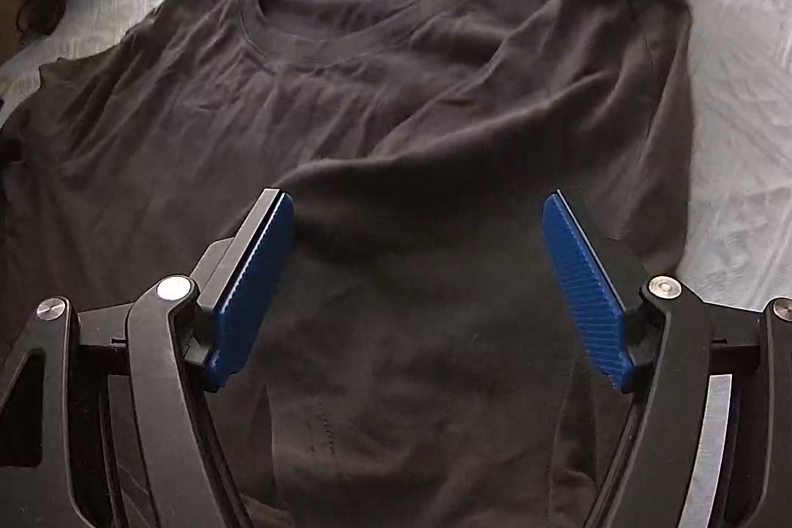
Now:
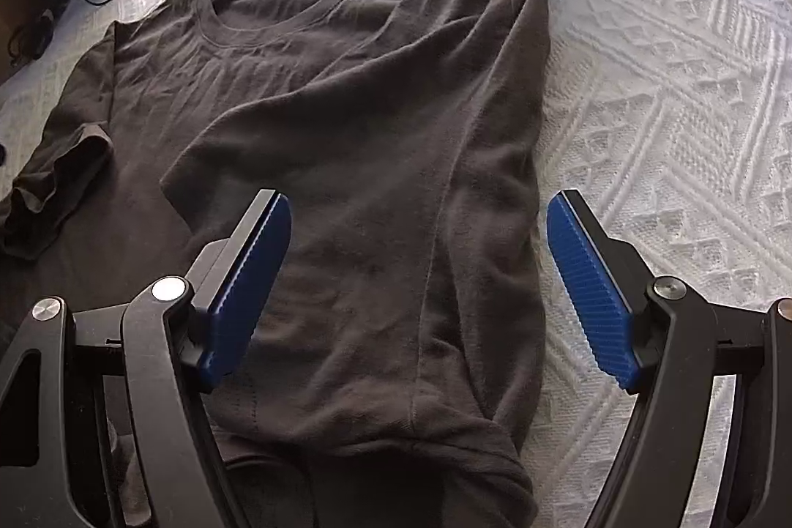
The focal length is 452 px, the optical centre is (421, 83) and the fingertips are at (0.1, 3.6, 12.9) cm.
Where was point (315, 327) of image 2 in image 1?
[427, 453]
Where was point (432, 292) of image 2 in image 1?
[566, 419]
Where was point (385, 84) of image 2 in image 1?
[507, 154]
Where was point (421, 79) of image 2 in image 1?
[552, 152]
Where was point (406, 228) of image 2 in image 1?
[536, 343]
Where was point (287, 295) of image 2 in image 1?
[393, 418]
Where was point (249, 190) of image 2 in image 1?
[332, 274]
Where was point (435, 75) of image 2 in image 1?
[568, 148]
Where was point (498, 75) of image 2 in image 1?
[651, 165]
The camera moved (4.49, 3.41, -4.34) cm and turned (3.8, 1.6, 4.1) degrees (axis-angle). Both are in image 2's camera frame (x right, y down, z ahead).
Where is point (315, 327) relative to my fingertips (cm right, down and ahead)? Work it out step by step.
In image 1: (427, 453)
Lens distortion: too large to triangulate
Depth by eye ≈ 14.3 cm
Right of the camera ≈ -3.8 cm
Down from the camera ≈ 8.9 cm
From the fingertips = (right, down, depth) - fingertips = (-3.8, 8.9, 14.3) - (0.1, 3.6, 12.9) = (-3.9, 5.3, 1.4) cm
Would closing now pinch that exact spot? no
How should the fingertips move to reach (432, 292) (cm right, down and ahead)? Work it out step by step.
In image 1: (566, 419)
Lens distortion: too large to triangulate
Depth by eye ≈ 14.2 cm
Right of the camera ≈ 0.4 cm
Down from the camera ≈ 7.1 cm
From the fingertips = (right, down, depth) - fingertips = (0.4, 7.1, 14.2) - (0.1, 3.6, 12.9) = (0.3, 3.5, 1.3) cm
Would closing now pinch that exact spot? no
